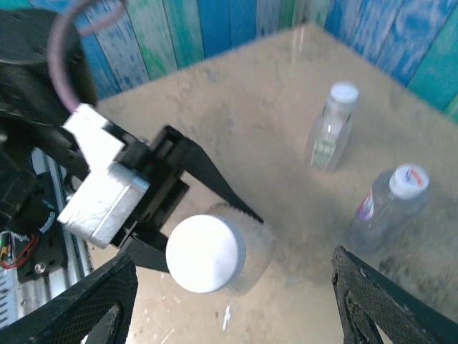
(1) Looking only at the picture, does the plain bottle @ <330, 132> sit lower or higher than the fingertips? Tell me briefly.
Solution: In the picture, the plain bottle @ <330, 132> appears higher than the fingertips.
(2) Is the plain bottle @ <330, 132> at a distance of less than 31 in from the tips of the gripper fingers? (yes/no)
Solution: yes
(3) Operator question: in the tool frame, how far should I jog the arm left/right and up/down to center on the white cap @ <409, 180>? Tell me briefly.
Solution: Move 7.0 in right and 2.6 in down.
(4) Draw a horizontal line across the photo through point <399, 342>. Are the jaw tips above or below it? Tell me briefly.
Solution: The jaw tips appear above point <399, 342> in the photo.
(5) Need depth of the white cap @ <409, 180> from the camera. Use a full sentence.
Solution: The image puts the white cap @ <409, 180> at a depth of 11.0 in.
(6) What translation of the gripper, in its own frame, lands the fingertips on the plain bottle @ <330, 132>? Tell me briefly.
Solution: Move 5.8 in right, 2.9 in down and 13.1 in forward.
